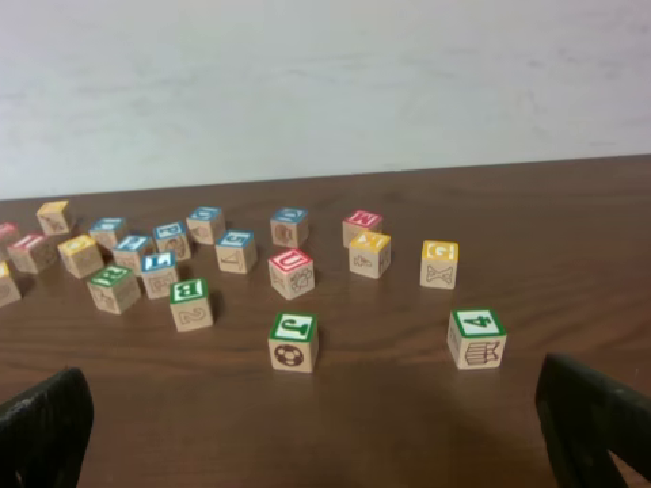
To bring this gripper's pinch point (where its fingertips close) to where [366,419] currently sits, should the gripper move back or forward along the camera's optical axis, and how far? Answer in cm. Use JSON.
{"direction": "forward", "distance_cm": 19.0}

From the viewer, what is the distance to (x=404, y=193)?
566 mm

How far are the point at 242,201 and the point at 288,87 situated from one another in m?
0.16

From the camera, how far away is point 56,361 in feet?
1.11

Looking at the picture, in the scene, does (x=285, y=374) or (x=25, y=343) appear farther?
(x=25, y=343)

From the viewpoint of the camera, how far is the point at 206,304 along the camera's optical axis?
1.165ft

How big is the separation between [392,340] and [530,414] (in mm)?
104

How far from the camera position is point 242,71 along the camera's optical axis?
1.797 ft

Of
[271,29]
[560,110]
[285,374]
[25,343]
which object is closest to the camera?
[285,374]

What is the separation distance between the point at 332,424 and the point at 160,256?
8.92 inches

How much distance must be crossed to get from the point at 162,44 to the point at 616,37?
55.7cm

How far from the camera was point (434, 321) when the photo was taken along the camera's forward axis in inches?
14.17

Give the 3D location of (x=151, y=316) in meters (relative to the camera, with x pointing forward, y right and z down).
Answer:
(0.381, -0.154, 0.064)

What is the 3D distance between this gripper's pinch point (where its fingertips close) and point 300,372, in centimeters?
23.4

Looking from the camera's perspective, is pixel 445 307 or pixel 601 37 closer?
pixel 445 307

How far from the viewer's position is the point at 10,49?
0.52m

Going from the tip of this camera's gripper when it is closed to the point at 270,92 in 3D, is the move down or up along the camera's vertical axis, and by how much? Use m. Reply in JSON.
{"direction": "up", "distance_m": 0.229}

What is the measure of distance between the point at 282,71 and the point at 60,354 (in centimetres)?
40.3

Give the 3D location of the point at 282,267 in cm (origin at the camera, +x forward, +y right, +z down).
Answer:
(38.3, -3.8, 2.1)

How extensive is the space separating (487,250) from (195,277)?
29.0 cm

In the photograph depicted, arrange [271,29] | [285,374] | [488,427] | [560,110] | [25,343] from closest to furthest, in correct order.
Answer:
1. [488,427]
2. [285,374]
3. [25,343]
4. [271,29]
5. [560,110]

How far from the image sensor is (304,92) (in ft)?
1.86

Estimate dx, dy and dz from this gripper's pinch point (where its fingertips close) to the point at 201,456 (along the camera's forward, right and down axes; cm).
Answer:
(17.1, -7.1, 9.6)

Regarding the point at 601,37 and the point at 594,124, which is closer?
the point at 601,37

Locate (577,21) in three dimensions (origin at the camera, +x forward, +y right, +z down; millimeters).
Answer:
(540, 303, -269)

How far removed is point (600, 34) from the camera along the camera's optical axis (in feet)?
1.80

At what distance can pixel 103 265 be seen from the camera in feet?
1.47
